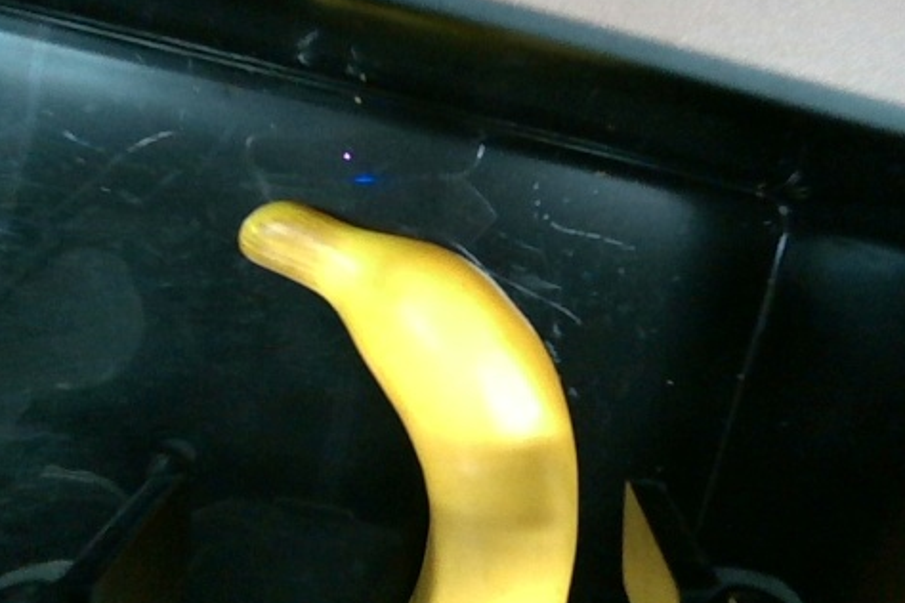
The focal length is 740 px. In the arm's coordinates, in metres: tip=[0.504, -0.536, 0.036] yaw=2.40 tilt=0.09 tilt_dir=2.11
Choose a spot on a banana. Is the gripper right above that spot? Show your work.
Banana: at (466, 373)
Spot straight below the gripper: (403, 457)
Error right in the picture ~ 0.014 m
Error up in the picture ~ 0.033 m
Picture right, in the arm's axes = (cos(yaw), sin(yaw)) = (cos(2.40), sin(2.40)) = (-0.737, 0.675)
Picture up, in the arm's axes = (-sin(yaw), cos(yaw)) = (-0.675, -0.737)
Move = error right * picture right + error up * picture up = 0.014 * (-0.737, 0.675) + 0.033 * (-0.675, -0.737) = (-0.033, -0.015) m
Target = tip + move = (0.504, -0.536) + (-0.033, -0.015) = (0.471, -0.551) m
Distance to move = sqrt((-0.033)**2 + (-0.015)**2) = 0.036 m
Lined up (within 0.02 m)? 0.036 >= 0.02, so no
